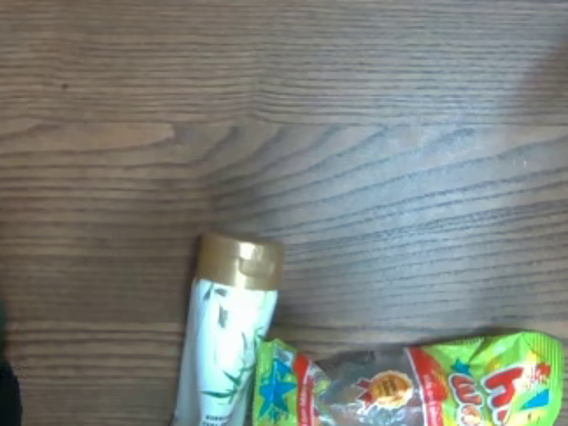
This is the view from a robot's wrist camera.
**Question:** If I tell you to grab whichever is farther right in the image, which do you take, the packet at <411, 425> or the gold cap at <241, 262>?
**Answer:** The packet.

**Question:** To have a horizontal scan of the image reach the packet at <411, 425> before the gold cap at <241, 262>, should it begin at the right or left edge?
**Answer:** Right.

